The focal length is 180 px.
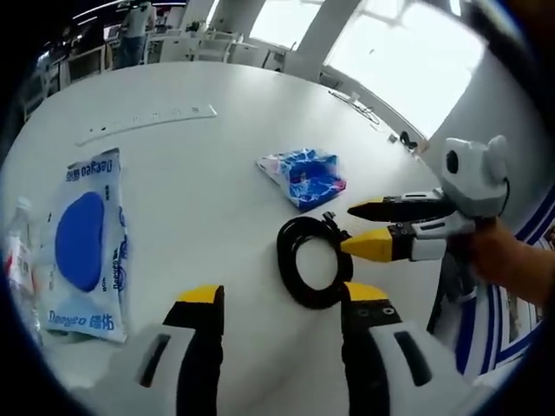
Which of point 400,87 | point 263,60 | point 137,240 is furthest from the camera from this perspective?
point 263,60

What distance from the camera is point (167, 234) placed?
157 millimetres

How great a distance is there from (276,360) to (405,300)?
0.230 metres

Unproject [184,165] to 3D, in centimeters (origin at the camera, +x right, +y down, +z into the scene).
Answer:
(-13.2, -5.3, 21.6)

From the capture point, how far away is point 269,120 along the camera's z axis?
38.7 centimetres

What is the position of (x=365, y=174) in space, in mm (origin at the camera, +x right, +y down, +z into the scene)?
(203, -76, 411)

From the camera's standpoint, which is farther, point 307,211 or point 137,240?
point 307,211

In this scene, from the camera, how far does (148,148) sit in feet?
0.677

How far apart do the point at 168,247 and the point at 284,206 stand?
0.151 metres

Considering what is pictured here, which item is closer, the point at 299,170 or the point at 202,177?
the point at 202,177

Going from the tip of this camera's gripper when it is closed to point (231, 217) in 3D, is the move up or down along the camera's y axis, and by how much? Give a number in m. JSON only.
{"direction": "up", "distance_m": 0.038}

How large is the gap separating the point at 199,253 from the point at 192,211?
5.0 cm

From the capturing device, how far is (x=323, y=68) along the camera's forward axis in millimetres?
2043

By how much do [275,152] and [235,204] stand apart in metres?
0.141

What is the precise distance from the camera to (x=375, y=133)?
78.8 cm

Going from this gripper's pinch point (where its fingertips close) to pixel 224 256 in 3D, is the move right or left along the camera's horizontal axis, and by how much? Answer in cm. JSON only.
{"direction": "left", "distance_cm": 5.5}

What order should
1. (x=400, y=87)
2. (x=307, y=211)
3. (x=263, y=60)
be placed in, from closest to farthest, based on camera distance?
(x=307, y=211) < (x=400, y=87) < (x=263, y=60)

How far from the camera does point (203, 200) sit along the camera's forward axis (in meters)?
0.198

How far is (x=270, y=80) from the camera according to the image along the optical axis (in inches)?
26.21

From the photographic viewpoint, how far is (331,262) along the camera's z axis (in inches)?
8.49

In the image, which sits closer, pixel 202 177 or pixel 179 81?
pixel 202 177

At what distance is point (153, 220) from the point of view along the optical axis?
0.157 metres

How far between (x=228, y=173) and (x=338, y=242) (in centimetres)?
17.1

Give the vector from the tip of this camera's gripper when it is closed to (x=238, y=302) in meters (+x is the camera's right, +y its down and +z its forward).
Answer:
(-0.038, 0.038, 0.023)

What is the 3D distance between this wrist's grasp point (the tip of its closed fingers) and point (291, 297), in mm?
63

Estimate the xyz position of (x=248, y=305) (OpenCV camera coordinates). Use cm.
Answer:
(-3.2, 9.2, 14.9)

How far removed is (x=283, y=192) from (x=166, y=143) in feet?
0.641
